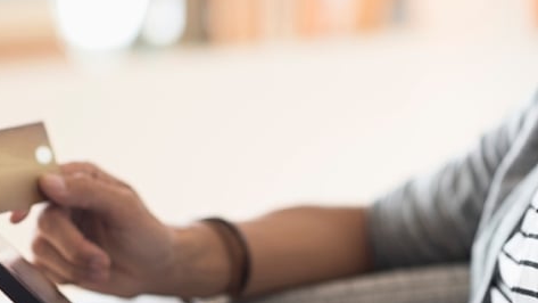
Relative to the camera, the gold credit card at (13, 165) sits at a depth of 140.1 cm.
